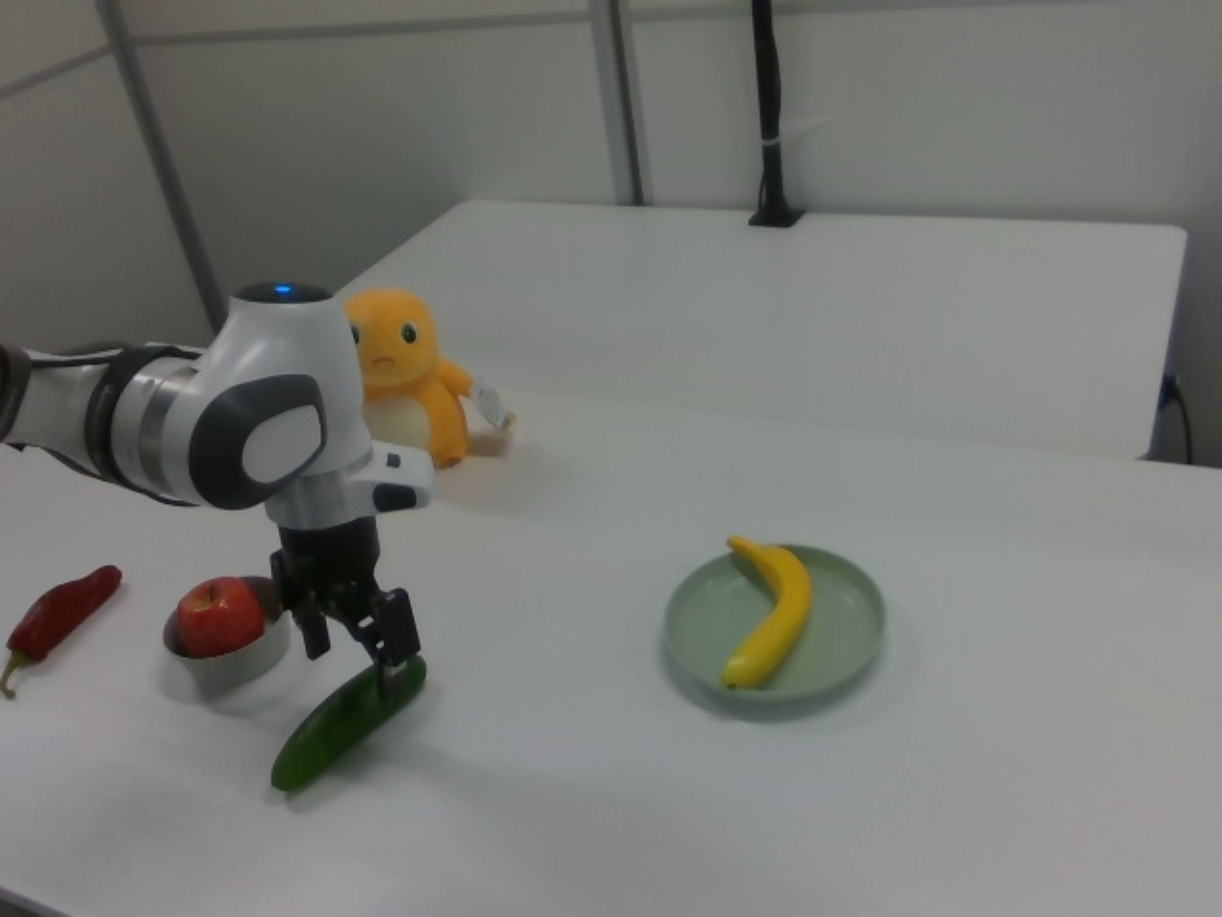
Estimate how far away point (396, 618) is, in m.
0.913
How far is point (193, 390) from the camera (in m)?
0.760
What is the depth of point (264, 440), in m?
0.766
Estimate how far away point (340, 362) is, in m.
0.835
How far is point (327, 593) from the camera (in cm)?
94.4
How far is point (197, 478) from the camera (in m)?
0.751
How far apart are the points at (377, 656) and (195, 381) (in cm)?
28.3
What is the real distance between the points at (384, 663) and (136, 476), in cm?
25.8
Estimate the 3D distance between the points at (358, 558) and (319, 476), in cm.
8.6
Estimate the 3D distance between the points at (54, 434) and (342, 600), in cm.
25.8
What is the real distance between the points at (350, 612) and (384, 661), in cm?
4.9
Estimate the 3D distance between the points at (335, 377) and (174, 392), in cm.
11.4
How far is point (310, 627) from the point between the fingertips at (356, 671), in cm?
5.5
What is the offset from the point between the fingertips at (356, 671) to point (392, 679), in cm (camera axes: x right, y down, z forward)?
4.0, -0.2, -4.5
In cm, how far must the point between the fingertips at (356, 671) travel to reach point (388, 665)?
6.7
